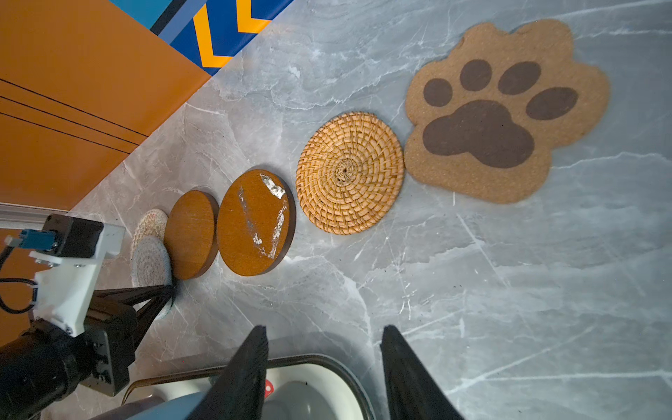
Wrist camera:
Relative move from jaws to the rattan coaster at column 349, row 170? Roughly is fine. 2cm right; 2cm up; 14cm forward.
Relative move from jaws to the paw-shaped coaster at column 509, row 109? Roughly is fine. 13cm right; 7cm up; 11cm forward.
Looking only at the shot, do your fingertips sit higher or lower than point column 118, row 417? Higher.
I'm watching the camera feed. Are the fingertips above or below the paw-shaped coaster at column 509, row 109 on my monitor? Below.
